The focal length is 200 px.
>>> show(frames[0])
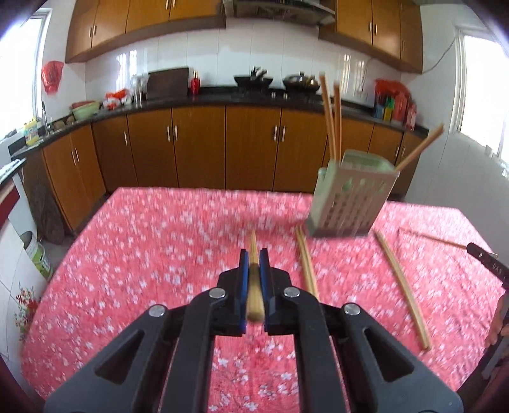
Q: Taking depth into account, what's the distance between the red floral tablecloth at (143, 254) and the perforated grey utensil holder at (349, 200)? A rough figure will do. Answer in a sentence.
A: Measured point to point, the red floral tablecloth at (143, 254) and the perforated grey utensil holder at (349, 200) are 35 centimeters apart.
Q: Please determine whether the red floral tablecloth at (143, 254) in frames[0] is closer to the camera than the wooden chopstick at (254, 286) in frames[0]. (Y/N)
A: N.
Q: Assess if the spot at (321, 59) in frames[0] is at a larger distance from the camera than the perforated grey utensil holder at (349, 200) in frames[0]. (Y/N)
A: Y.
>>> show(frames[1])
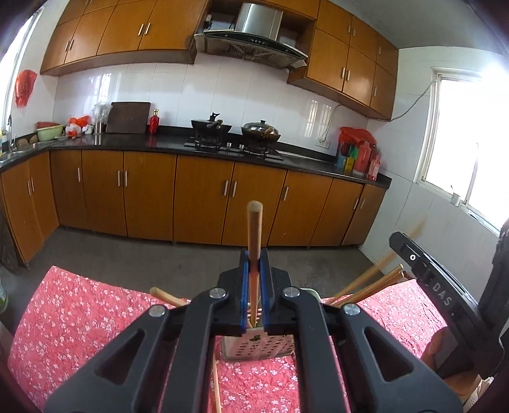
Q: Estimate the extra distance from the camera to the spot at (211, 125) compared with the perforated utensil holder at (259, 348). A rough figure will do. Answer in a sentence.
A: From the camera, the spot at (211, 125) is more distant than the perforated utensil holder at (259, 348) by 102 centimeters.
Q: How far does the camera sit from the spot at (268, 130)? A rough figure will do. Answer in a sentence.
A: The spot at (268, 130) appears at a camera distance of 143 centimeters.
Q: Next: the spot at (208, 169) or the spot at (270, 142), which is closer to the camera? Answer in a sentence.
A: Depth-wise, of the spot at (208, 169) and the spot at (270, 142), the nearer is the spot at (208, 169).
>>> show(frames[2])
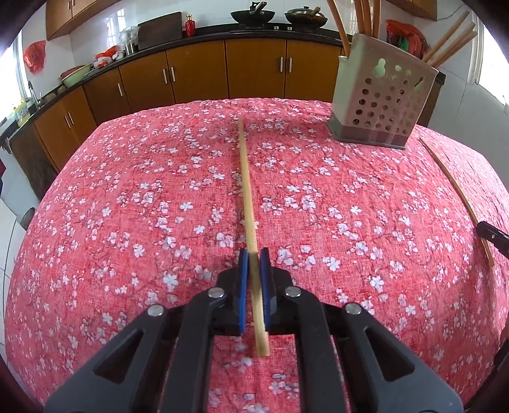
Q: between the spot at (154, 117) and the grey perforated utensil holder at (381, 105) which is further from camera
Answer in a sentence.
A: Of the pair the spot at (154, 117) and the grey perforated utensil holder at (381, 105), the one farther out is the spot at (154, 117).
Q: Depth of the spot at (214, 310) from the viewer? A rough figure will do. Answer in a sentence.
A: The camera is separated from the spot at (214, 310) by 7 centimeters.
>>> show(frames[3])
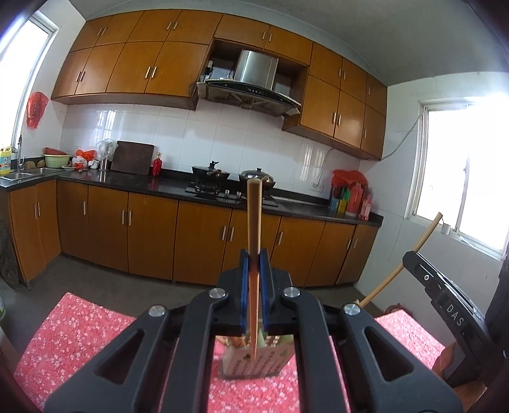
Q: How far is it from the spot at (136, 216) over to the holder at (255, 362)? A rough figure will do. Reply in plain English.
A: Straight-line distance, the spot at (136, 216) to the holder at (255, 362): 131 centimeters.
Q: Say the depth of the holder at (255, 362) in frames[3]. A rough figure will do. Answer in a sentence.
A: The holder at (255, 362) in frames[3] is at a depth of 28 centimeters.
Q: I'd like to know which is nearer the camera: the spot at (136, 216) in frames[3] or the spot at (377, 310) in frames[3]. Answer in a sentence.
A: Comparing how far the spot at (136, 216) in frames[3] and the spot at (377, 310) in frames[3] are from the camera, the nearer is the spot at (136, 216) in frames[3].
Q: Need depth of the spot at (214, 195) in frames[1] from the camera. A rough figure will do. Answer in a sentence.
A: Measured from the camera, the spot at (214, 195) in frames[1] is 136 centimeters away.
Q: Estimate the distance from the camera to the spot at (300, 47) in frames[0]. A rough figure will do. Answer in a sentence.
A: In camera coordinates, the spot at (300, 47) in frames[0] has a depth of 139 centimeters.
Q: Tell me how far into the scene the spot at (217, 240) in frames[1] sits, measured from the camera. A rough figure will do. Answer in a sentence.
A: In camera coordinates, the spot at (217, 240) in frames[1] has a depth of 153 centimeters.
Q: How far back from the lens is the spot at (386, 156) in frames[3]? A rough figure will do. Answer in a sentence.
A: Looking through the camera, the spot at (386, 156) in frames[3] is about 183 centimeters away.
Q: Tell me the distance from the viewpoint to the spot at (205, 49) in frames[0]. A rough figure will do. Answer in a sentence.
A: Relative to the camera, the spot at (205, 49) in frames[0] sits at a depth of 136 centimeters.
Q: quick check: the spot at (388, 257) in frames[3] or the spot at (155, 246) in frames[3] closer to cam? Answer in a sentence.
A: Between the spot at (388, 257) in frames[3] and the spot at (155, 246) in frames[3], the one that comes first in depth is the spot at (155, 246) in frames[3].
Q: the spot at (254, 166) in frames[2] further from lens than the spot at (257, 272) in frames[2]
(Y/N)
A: Y.
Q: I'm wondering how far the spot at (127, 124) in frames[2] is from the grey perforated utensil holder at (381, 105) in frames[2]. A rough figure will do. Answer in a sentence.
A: The distance from the grey perforated utensil holder at (381, 105) in frames[2] to the spot at (127, 124) in frames[2] is 41 centimeters.
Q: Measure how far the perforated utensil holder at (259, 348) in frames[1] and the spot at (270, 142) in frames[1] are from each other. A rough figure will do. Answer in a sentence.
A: Going straight from the perforated utensil holder at (259, 348) in frames[1] to the spot at (270, 142) in frames[1] covers 148 centimeters.
